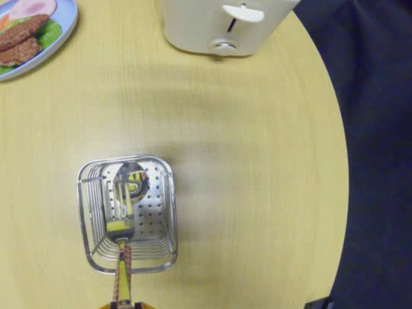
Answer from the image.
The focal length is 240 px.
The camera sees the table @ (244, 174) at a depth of 31.5 cm.
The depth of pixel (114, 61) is 28.9 cm.
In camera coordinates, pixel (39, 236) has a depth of 24.4 cm.
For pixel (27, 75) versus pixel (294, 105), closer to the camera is pixel (27, 75).
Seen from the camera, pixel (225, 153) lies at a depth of 31.1 cm.
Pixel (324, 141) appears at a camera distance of 35.3 cm.
